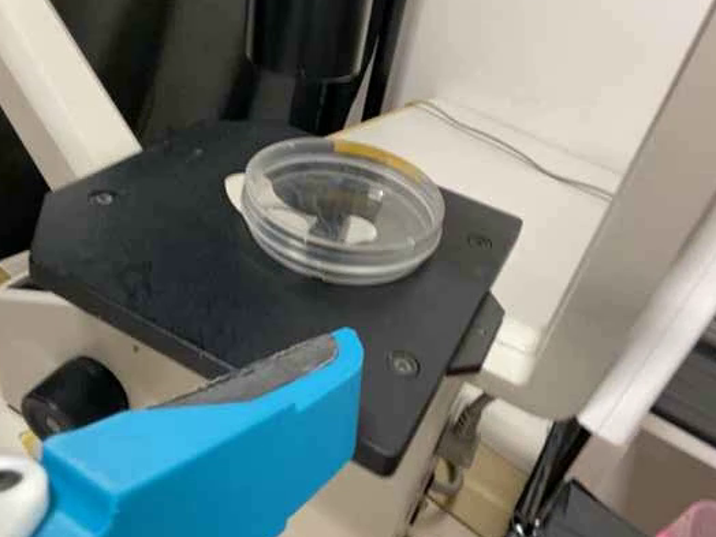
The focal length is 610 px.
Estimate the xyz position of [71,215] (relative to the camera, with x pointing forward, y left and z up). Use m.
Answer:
(0.269, 0.125, 0.023)

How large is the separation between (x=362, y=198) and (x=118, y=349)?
0.138 m

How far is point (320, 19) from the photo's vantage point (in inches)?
8.64

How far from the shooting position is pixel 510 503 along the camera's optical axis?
0.396 metres

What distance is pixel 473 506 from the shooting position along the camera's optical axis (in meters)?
0.391

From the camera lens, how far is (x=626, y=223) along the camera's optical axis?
204 mm

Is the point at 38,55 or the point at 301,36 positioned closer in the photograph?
the point at 301,36

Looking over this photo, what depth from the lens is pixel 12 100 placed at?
32.8 centimetres

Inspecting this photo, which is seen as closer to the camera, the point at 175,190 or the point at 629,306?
the point at 629,306

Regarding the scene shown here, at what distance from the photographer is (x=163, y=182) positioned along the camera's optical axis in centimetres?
30.2

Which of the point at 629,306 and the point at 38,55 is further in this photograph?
the point at 38,55

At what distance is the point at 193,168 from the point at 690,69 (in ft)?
0.753

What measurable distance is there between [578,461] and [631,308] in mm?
91

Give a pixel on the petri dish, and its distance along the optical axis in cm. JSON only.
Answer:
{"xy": [345, 260], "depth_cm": 25.5}

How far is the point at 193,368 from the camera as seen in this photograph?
0.223 meters

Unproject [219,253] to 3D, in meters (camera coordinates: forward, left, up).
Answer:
(0.265, 0.060, 0.006)

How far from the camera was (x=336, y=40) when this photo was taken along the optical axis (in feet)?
0.742

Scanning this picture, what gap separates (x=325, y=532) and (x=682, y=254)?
19.4 centimetres
